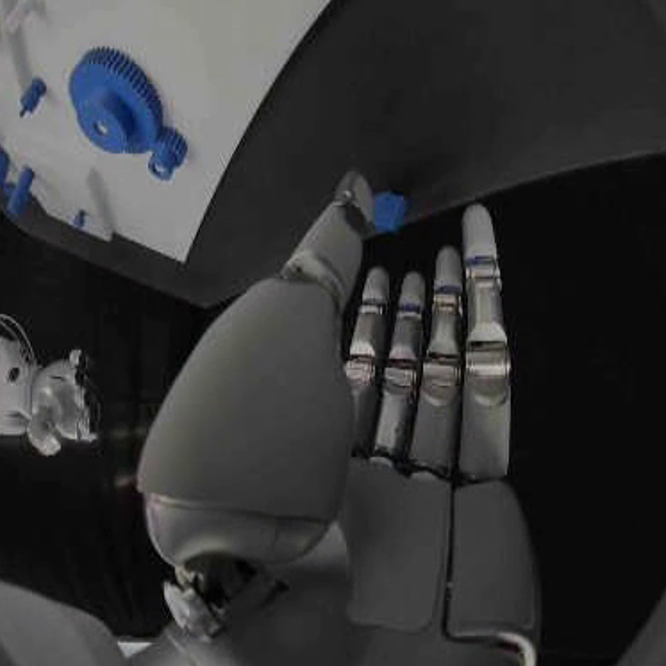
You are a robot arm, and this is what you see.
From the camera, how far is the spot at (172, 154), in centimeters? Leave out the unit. 11.6
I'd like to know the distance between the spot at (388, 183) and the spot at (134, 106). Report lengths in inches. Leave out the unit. 6.5
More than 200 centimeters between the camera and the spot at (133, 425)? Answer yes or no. No
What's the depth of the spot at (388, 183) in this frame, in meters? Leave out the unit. 0.157
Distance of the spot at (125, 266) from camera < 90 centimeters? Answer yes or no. Yes
